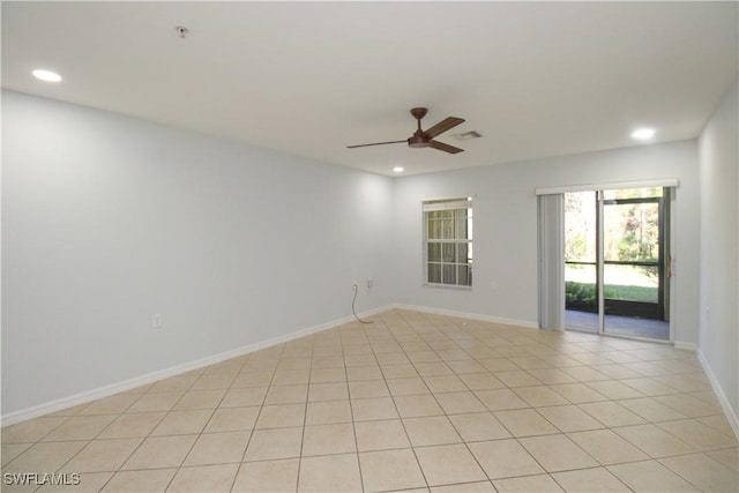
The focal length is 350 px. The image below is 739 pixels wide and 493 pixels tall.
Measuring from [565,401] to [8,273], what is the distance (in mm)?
4376

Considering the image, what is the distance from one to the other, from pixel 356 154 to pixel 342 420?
3.22 metres

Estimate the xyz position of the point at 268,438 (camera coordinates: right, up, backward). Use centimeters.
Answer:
(-68, -130, -237)

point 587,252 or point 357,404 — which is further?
point 587,252

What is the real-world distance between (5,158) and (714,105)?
18.4 ft

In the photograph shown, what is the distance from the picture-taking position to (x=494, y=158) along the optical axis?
16.4ft

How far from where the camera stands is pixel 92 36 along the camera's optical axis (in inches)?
75.5

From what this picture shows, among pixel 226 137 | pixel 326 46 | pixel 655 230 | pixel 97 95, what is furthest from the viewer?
pixel 655 230

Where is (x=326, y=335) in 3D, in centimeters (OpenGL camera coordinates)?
(-60, -123, -486)

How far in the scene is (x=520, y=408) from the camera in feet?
9.02

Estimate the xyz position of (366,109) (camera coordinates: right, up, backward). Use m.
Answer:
(-0.02, 1.17, -2.98)

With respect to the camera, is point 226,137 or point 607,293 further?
point 607,293

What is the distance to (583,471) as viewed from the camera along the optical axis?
2.00m

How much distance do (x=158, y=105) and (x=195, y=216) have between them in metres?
1.13

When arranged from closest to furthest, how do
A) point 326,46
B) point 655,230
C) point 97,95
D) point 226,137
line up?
point 326,46
point 97,95
point 226,137
point 655,230

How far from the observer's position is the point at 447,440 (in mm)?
2324

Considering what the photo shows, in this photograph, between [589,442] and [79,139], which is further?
[79,139]

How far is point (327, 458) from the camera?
214 centimetres

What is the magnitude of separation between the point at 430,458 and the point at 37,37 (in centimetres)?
330

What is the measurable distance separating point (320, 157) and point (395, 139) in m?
1.32

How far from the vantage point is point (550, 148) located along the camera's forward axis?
4414 mm

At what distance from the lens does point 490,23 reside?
1812 mm

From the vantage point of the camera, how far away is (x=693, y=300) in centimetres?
402
